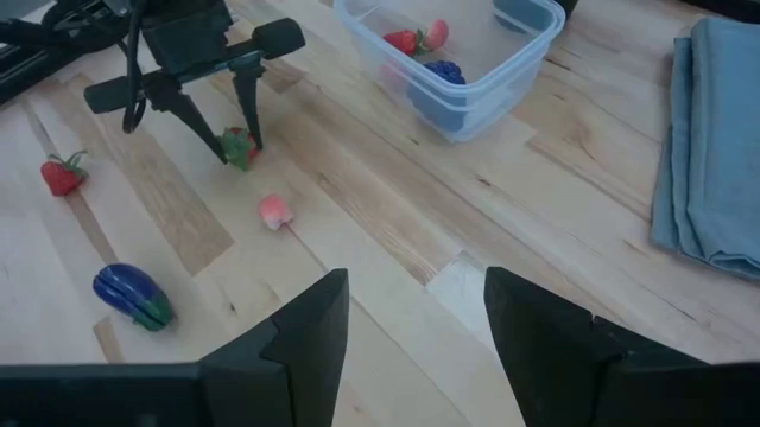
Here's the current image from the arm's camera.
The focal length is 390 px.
wrist image vertical delta from the tool axis to the red strawberry at (436, 37): Up: 0.09 m.
